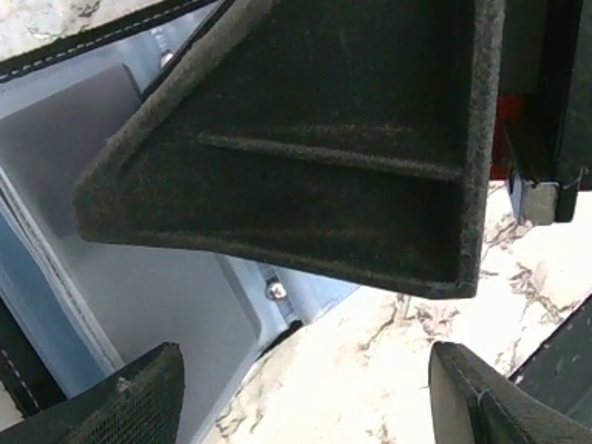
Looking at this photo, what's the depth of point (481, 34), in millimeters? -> approximately 88 millimeters
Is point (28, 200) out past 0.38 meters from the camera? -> no
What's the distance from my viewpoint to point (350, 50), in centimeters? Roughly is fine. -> approximately 10 centimeters
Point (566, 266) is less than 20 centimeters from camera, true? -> no
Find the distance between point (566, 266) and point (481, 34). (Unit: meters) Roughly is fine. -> approximately 0.26 meters
